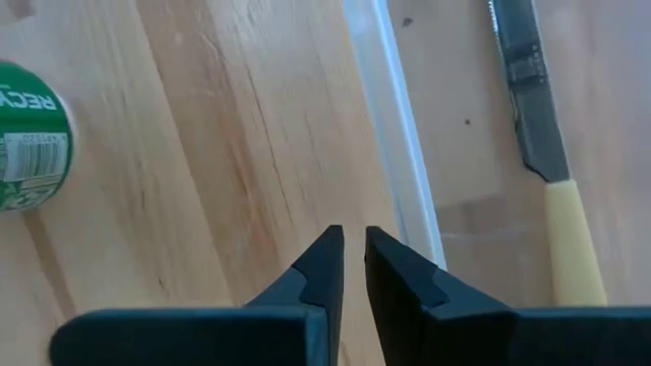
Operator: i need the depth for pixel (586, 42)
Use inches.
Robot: 5.0 in
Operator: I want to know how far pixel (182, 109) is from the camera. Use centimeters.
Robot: 14.3 cm
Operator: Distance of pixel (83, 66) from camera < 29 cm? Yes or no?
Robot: Yes
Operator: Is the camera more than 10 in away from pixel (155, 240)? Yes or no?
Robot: No
